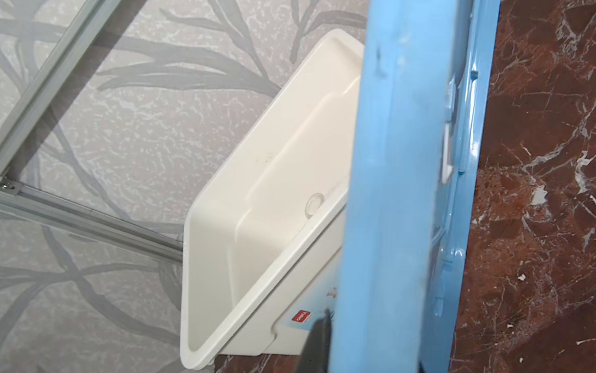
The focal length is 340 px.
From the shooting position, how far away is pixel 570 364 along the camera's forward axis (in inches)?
10.04

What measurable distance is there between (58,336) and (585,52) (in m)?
0.794

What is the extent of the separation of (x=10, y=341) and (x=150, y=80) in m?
0.382

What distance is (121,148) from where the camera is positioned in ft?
2.192

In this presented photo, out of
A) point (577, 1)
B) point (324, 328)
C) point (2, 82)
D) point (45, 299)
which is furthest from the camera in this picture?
point (45, 299)

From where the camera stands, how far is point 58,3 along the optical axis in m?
0.522

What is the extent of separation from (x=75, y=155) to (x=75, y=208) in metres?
0.102

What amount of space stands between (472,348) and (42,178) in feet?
2.326

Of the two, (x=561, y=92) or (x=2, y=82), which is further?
(x=2, y=82)

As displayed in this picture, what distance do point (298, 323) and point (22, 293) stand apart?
461mm

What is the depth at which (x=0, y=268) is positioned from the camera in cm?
61.4

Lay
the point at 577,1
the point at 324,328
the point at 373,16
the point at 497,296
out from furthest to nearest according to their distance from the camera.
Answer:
the point at 577,1
the point at 497,296
the point at 324,328
the point at 373,16

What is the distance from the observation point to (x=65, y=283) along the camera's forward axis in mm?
656

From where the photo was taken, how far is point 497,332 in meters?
0.306

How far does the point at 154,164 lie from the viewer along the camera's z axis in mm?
698

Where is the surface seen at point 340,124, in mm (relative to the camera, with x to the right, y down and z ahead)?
(65, -85, 496)

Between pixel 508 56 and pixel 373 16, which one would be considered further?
pixel 508 56

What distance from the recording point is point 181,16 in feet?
1.806

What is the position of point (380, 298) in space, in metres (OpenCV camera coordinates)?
(0.015, 0.018, 0.062)

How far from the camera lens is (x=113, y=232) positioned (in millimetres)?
741

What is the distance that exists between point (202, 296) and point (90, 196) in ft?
1.326

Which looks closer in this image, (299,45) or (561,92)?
(561,92)

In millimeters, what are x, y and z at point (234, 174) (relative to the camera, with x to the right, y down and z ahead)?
(-84, -18, 512)
